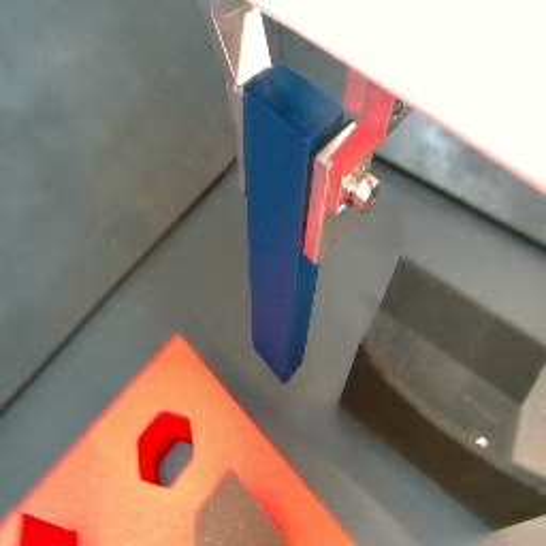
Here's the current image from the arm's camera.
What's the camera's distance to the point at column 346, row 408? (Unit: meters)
Around 0.259 meters.
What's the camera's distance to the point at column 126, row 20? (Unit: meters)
Around 0.318 meters.
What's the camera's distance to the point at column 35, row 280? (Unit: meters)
Around 0.269 meters.
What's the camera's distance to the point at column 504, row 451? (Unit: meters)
Around 0.241 meters.
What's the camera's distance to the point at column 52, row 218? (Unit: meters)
Around 0.276 meters.
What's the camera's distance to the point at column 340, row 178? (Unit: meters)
Around 0.117 meters.
